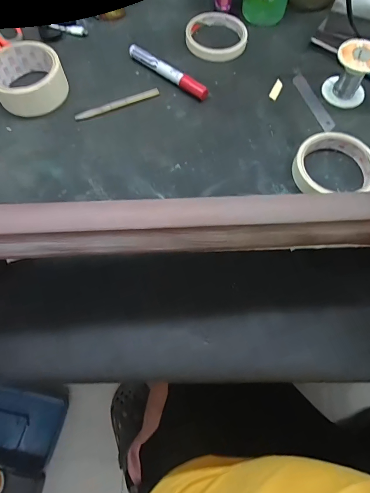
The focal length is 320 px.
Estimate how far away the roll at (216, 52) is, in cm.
47.0
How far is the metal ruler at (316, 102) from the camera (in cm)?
42.7
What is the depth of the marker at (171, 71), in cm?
43.9
